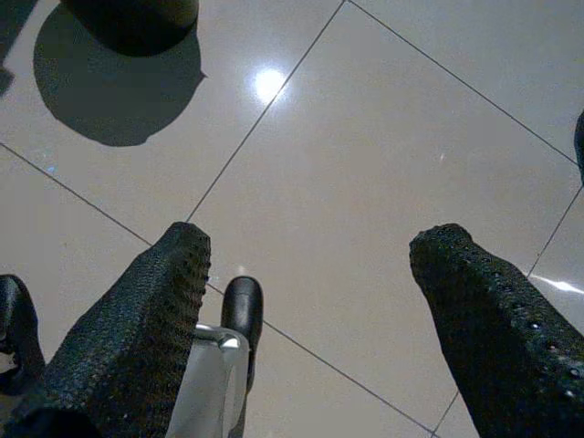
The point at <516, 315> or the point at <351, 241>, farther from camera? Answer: the point at <351, 241>
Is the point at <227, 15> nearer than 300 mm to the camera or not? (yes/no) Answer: no
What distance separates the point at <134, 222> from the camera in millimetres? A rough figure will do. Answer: about 642 mm
